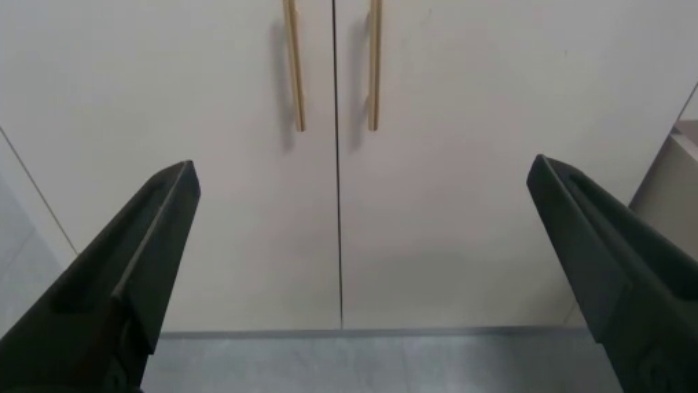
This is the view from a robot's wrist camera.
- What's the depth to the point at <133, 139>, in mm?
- 474 millimetres
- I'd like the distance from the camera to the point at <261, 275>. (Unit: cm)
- 64.4 centimetres
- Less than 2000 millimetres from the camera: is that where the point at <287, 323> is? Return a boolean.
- true
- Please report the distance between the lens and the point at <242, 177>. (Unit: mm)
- 517 millimetres
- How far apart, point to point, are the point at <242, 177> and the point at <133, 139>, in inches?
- 4.9 inches
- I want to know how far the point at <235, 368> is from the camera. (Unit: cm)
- 81.8 centimetres
